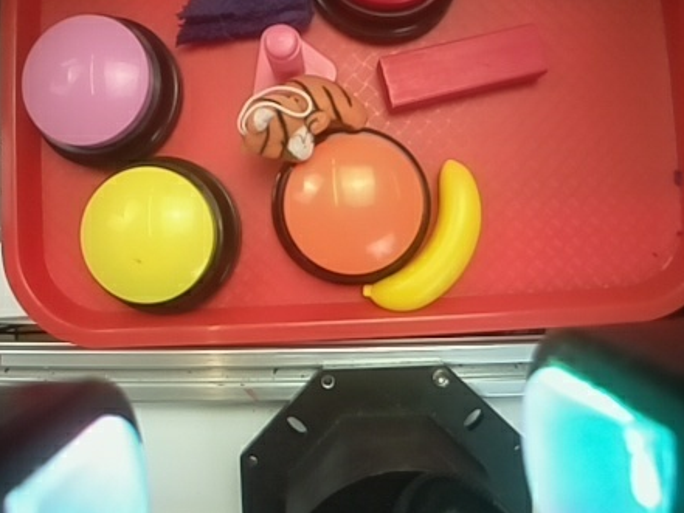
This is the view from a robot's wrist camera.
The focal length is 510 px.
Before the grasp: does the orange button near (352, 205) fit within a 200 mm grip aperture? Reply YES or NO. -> YES
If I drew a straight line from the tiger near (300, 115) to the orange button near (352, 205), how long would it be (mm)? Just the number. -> 51
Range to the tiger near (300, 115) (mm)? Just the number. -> 237
